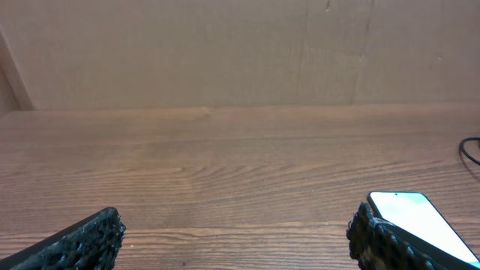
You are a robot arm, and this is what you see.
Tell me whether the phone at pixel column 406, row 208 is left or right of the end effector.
Pretty sure it's right.

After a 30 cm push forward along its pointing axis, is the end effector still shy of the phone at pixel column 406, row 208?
nope

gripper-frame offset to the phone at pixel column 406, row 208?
Move 21.2 cm right, 14.8 cm down and 16.6 cm forward.

